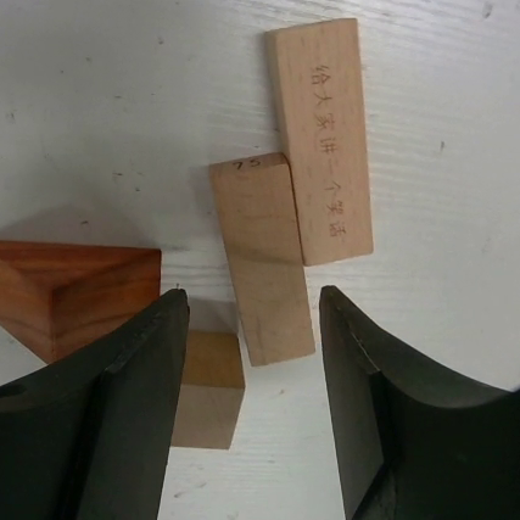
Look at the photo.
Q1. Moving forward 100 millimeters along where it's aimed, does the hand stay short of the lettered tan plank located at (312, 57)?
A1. no

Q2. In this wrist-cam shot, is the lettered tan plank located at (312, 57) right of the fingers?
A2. yes

